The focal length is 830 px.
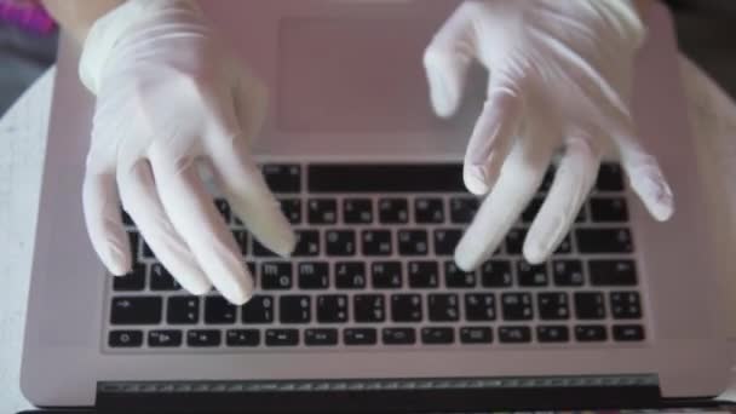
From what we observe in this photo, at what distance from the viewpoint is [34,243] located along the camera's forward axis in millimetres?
513

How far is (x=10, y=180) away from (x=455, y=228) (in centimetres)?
30

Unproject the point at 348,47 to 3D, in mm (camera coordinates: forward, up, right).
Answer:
(556, 106, -13)

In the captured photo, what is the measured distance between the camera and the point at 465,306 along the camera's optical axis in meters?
0.50

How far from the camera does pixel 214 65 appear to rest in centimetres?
47

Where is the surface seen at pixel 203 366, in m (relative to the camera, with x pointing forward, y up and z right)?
(0.48, -0.09, -0.10)

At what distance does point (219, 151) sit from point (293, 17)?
0.50 ft

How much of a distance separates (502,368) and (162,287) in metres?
0.21

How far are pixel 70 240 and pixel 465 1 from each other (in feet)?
0.95

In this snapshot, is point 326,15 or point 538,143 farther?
point 326,15

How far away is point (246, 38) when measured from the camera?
554mm

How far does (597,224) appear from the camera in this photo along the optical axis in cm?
52

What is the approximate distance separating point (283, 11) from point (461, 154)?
0.51 feet

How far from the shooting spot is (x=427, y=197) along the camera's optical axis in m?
0.52

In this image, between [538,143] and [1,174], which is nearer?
[538,143]

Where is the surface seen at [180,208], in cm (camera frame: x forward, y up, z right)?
(43, 0, -10)

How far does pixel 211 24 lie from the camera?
494mm

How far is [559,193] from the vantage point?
0.47 m

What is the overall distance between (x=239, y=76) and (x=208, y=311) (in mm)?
139

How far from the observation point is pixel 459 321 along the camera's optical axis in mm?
496
